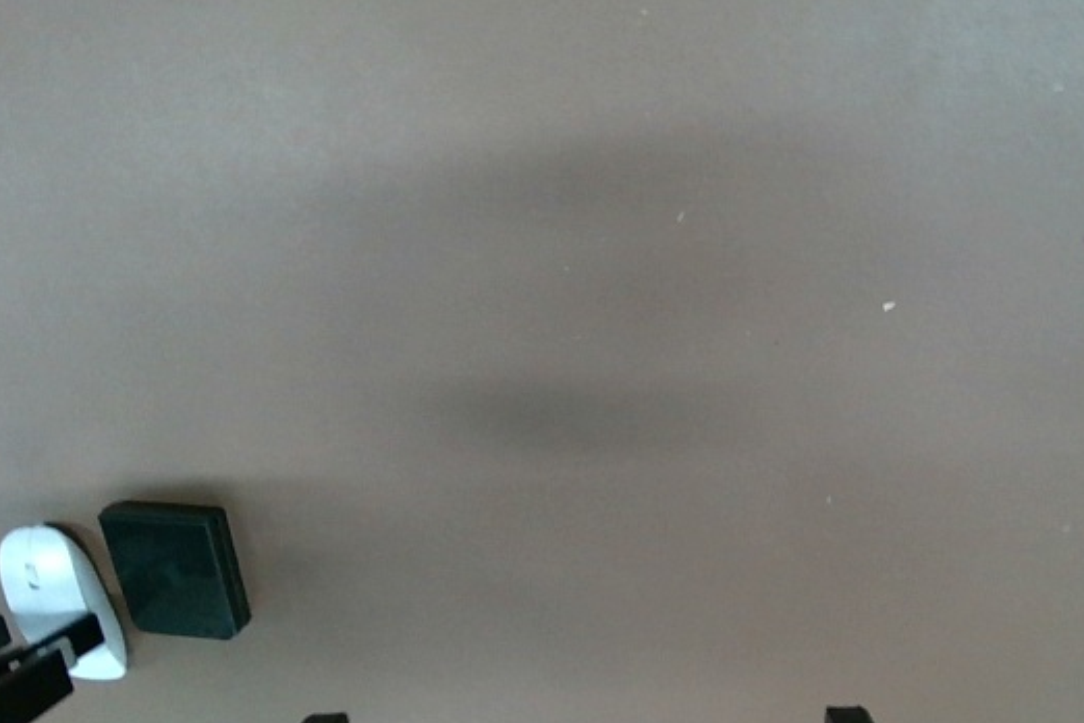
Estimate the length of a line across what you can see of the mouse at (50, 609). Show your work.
Real size ≈ 6.2 cm
Edges: (16, 625), (104, 587)
Size in pixels = √((104 − 16)² + (625 − 587)²) = 96 px
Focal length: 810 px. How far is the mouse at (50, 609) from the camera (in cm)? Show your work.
Depth = focal length × real size ÷ size in pixels = 810 × 6.2 ÷ 96 = 52.3 cm
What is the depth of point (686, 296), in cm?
36.9
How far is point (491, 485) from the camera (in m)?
0.430
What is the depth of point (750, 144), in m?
0.338
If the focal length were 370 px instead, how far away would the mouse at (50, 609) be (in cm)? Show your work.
Depth = focal length × real size ÷ size in pixels = 370 × 6.2 ÷ 96 = 23.9 cm
